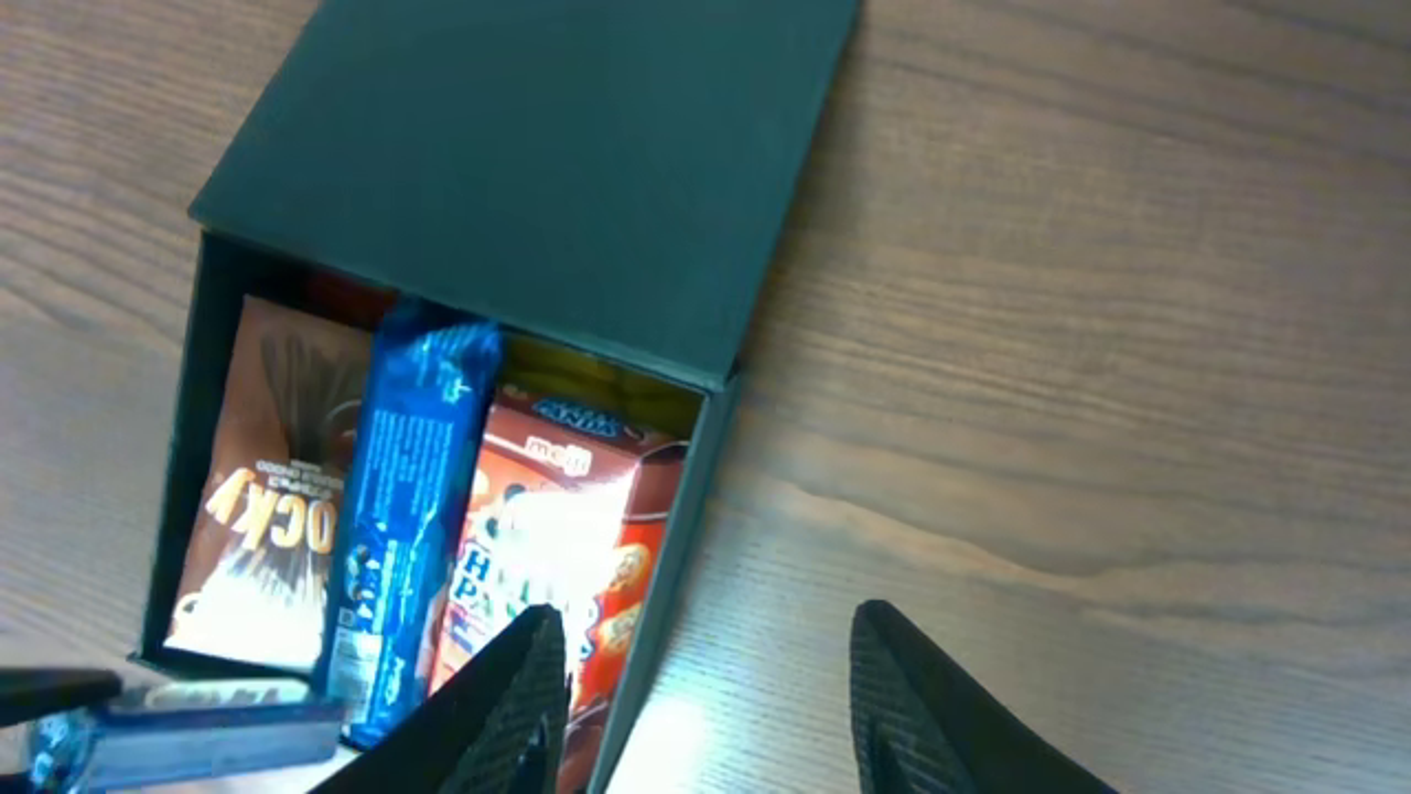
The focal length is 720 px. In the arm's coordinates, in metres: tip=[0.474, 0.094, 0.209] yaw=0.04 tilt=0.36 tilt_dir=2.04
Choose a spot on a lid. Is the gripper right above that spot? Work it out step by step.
Lid: at (525, 155)
Where the gripper would land: (780, 422)
Offset right in the image ≈ -0.089 m
Offset up in the image ≈ 0.103 m
Image right, in the arm's axes = (cos(yaw), sin(yaw)) = (cos(0.04), sin(0.04)) = (0.999, 0.040)
Image up, in the arm's axes = (-sin(yaw), cos(yaw)) = (-0.040, 0.999)
Move = offset right * image right + offset up * image up = -0.089 * (0.999, 0.040) + 0.103 * (-0.040, 0.999) = (-0.093, 0.099) m
Target = tip + move = (0.474, 0.094) + (-0.093, 0.099) = (0.381, 0.193) m
Length of the move = sqrt((-0.093)^2 + 0.099^2) = 0.136 m
Lined up (within 0.02 m)? 0.136 >= 0.02, so no
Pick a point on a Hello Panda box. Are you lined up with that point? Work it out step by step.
Hello Panda box: at (576, 470)
Where the gripper would land: (780, 422)
Offset right in the image ≈ -0.064 m
Offset up in the image ≈ -0.007 m
Image right, in the arm's axes = (cos(yaw), sin(yaw)) = (cos(0.04), sin(0.04)) = (0.999, 0.040)
Image up, in the arm's axes = (-sin(yaw), cos(yaw)) = (-0.040, 0.999)
Move = offset right * image right + offset up * image up = -0.064 * (0.999, 0.040) + (-0.007) * (-0.040, 0.999) = (-0.064, -0.010) m
Target = tip + move = (0.474, 0.094) + (-0.064, -0.010) = (0.410, 0.084) m
Length of the move = sqrt((-0.064)^2 + (-0.010)^2) = 0.065 m
Lined up (within 0.02 m)? 0.065 >= 0.02, so no
